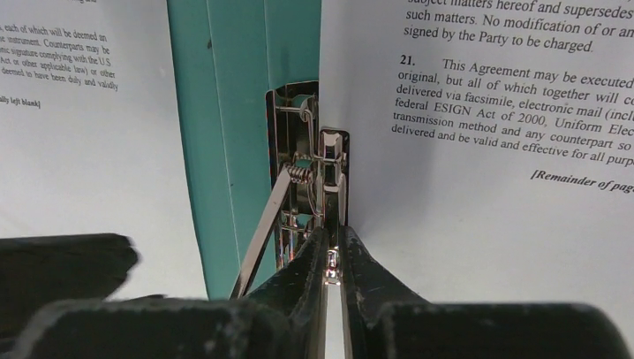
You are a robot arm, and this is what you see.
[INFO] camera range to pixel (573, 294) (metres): 0.132
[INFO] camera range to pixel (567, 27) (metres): 0.099
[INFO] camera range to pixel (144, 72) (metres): 0.144
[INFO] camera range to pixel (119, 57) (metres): 0.144
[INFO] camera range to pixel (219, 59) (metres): 0.135
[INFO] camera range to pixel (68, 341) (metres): 0.033
